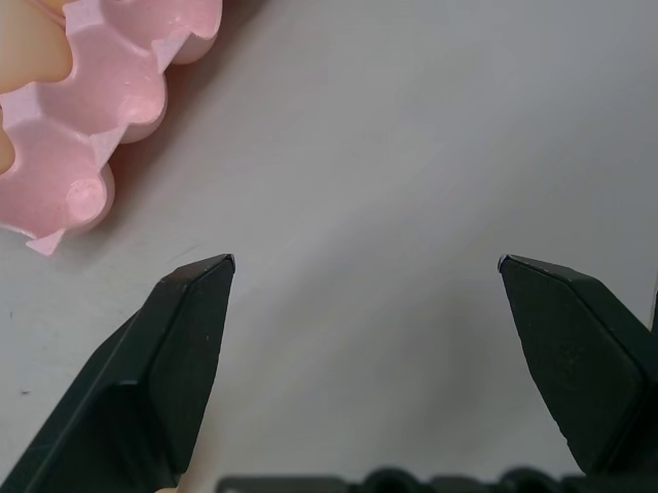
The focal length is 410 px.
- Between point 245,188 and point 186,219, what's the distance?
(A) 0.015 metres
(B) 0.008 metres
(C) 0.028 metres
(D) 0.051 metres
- (C)
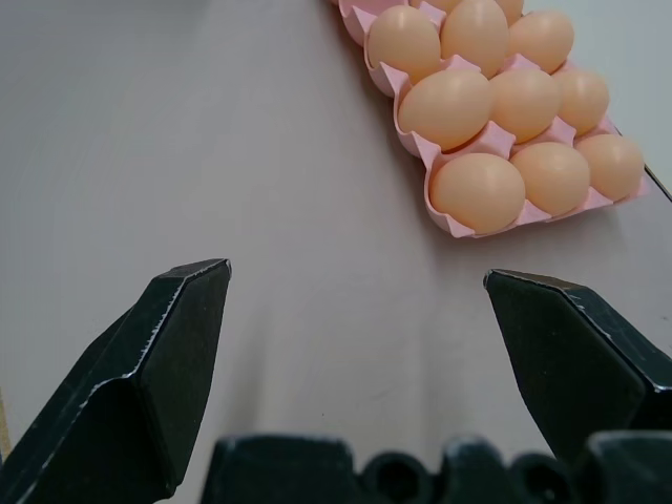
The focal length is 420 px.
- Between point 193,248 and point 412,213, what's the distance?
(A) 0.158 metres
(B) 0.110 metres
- (B)
